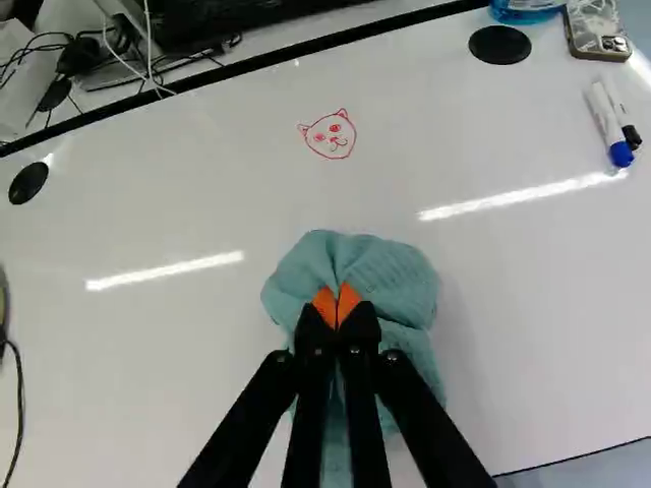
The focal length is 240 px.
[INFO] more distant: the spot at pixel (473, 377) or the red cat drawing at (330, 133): the red cat drawing at (330, 133)
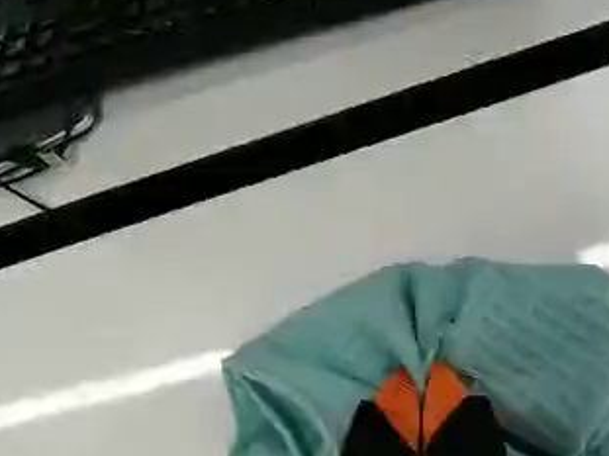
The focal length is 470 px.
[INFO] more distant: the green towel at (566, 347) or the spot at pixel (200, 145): the spot at pixel (200, 145)
